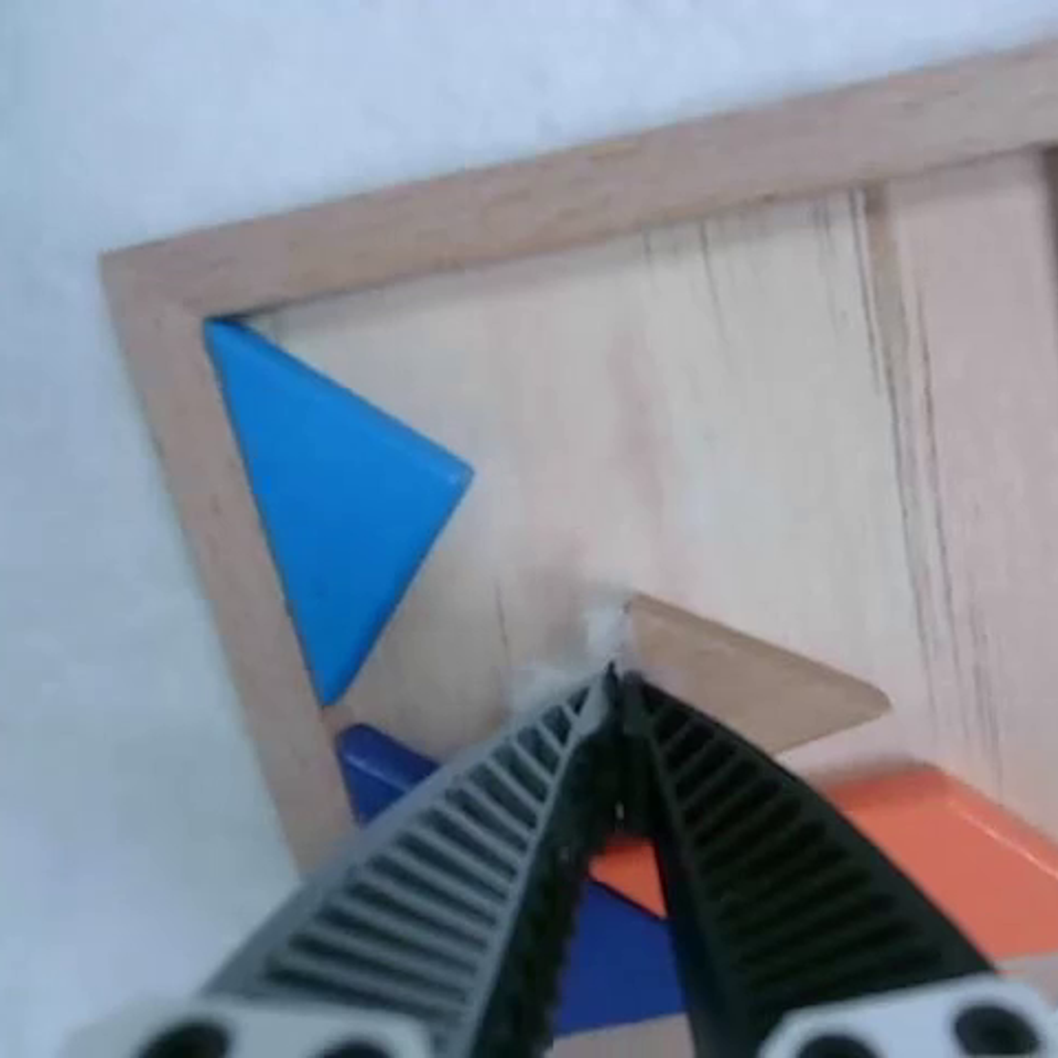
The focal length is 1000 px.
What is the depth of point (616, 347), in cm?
10.9
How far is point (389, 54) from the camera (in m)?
0.105
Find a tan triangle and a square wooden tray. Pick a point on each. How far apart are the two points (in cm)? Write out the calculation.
Tan triangle: at (746, 671), depth ~ 11.9 cm
Square wooden tray: at (635, 168), depth ~ 10.1 cm
Difference in the image plane ~ 5.5 cm
Depth difference = 11.9 - 10.1 = 1.8 cm
Total distance = sqrt(difference in the image plane**2 + depth difference**2) = sqrt(5.5**2 + 1.8**2) = 5.8 cm
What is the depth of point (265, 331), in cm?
10.9
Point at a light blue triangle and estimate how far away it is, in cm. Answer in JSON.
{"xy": [325, 497], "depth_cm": 11.0}
